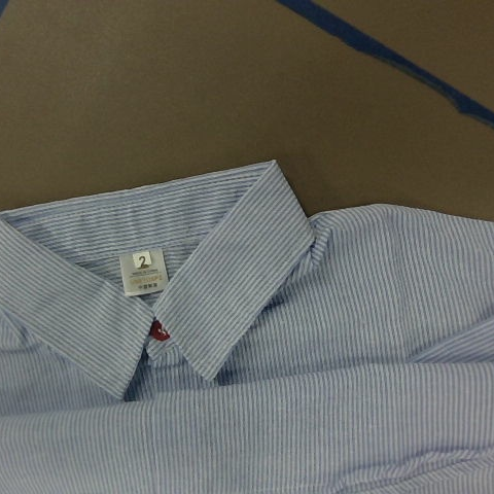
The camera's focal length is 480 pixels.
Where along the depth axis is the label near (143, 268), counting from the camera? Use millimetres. ~271 mm
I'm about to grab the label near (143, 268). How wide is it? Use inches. ~1 in
